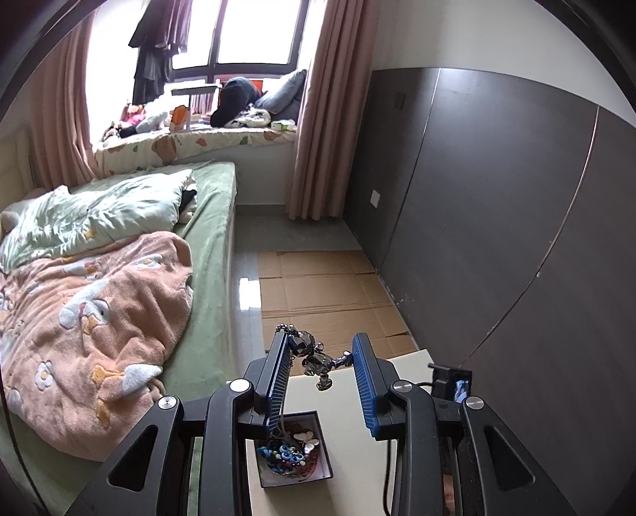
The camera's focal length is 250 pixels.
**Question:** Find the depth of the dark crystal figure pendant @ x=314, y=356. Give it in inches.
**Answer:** 4.3 inches

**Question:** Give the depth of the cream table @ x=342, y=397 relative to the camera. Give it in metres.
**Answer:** 0.397 metres

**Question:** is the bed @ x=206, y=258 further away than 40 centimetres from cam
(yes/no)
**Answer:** yes

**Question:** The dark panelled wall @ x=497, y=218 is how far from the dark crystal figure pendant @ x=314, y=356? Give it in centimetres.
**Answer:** 79.5 centimetres

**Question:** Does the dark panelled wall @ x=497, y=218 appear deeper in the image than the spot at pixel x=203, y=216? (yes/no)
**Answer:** no

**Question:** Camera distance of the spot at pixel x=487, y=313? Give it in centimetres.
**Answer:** 66.3 centimetres

